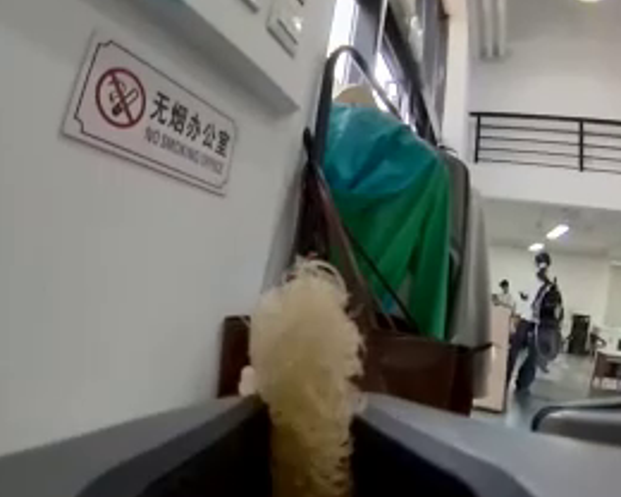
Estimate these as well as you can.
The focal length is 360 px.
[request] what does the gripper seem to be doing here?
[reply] holding or grasping a fuzzy, pale scrubber-like item
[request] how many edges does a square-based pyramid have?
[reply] 8 edges
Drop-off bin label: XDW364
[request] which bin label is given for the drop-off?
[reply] The drop-off bin label is XDW364.
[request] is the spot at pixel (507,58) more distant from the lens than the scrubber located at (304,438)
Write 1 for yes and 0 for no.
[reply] 1
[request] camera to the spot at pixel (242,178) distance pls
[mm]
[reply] 539 millimetres
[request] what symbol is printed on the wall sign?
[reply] a crossed-out cigarette in a red circle
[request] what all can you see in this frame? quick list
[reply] There's a fuzzy pale item at the gripper, a wall sign, blue and green material, something brown behind it, a black railing and figures in the background.
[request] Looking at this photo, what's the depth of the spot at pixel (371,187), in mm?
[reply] 712 millimetres
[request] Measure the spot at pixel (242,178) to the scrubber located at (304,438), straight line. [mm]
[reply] 487 millimetres
